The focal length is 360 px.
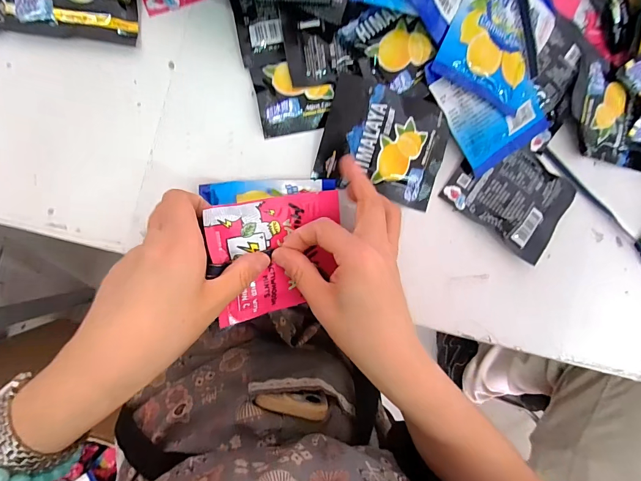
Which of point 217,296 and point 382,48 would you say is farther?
point 382,48

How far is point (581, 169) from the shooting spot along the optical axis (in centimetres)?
34.1

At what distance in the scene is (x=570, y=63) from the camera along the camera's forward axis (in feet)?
1.045

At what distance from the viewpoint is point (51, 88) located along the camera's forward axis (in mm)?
269

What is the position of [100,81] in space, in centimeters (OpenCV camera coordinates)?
(-17.0, -12.3, 27.4)

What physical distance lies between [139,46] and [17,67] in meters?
0.088

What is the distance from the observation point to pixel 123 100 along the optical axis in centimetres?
27.7

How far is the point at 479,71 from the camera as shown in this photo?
0.959 ft

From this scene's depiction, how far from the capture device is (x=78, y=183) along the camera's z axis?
0.275 m

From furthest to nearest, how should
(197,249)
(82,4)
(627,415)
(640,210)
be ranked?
(627,415) → (640,210) → (82,4) → (197,249)

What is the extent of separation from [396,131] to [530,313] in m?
0.213

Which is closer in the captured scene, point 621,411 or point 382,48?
point 382,48

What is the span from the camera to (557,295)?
0.340 m

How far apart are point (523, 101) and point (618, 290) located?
8.21 inches

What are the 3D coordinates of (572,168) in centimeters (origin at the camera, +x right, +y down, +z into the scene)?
(24.1, -6.9, 34.1)

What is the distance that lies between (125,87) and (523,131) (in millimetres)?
338

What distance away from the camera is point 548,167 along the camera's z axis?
0.331 m

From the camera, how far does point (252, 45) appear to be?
282mm

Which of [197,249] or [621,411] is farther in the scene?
[621,411]

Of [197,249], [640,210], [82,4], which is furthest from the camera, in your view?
[640,210]

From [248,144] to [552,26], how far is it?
28.2 cm

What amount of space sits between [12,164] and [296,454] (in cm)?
30.4

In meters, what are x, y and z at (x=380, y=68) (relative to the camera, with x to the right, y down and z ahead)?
(0.048, -0.138, 0.286)
